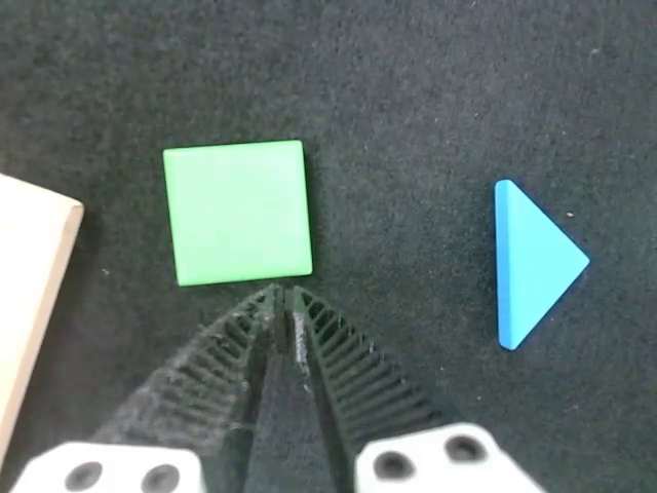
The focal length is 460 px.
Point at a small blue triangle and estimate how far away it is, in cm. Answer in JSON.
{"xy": [528, 263], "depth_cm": 13.1}
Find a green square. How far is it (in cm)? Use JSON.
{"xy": [237, 211], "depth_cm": 12.3}
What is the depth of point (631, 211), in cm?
14.1
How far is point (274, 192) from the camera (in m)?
0.124
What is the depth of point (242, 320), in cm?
11.4
